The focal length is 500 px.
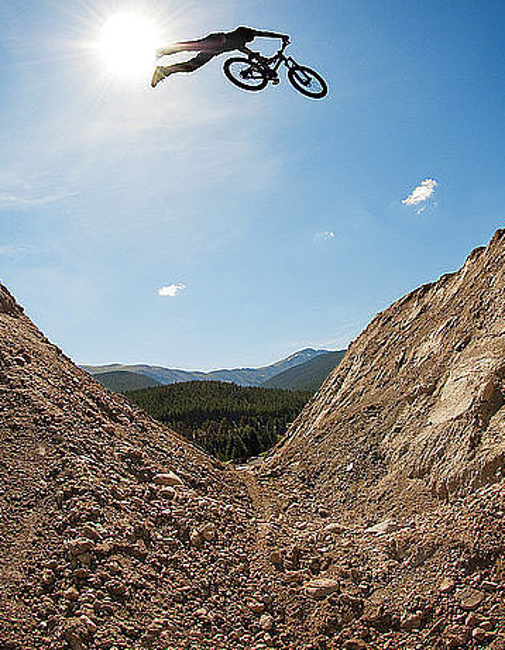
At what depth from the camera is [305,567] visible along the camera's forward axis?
374 inches

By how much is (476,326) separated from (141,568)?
1042 centimetres

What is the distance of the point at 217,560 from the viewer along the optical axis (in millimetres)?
9612

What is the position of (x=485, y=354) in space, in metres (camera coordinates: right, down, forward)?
(5.75, 0.72, 12.38)

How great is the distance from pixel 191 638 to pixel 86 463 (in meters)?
4.62

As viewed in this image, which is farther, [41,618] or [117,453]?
[117,453]

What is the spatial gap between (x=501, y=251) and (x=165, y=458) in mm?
11693

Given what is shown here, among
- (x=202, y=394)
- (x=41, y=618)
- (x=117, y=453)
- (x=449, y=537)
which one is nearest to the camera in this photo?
(x=41, y=618)

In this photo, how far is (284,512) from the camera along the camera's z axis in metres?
13.1

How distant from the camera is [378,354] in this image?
19.3m

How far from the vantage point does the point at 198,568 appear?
30.2 feet

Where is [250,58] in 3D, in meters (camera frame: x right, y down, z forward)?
(-0.03, -3.99, 7.35)

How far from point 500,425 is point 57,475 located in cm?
886

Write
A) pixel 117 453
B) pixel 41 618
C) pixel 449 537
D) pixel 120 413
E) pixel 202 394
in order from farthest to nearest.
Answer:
pixel 202 394, pixel 120 413, pixel 117 453, pixel 449 537, pixel 41 618

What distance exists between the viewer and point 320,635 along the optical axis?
25.1 ft

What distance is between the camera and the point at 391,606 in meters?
7.92

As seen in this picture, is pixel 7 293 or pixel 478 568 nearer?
pixel 478 568

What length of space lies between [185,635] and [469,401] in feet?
25.3

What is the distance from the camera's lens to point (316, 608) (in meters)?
8.23

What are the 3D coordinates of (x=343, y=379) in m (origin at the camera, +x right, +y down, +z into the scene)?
(3.79, 2.28, 21.03)

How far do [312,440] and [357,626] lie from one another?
10.3 metres

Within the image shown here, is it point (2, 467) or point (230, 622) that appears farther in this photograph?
point (2, 467)

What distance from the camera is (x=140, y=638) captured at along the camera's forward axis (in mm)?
7055
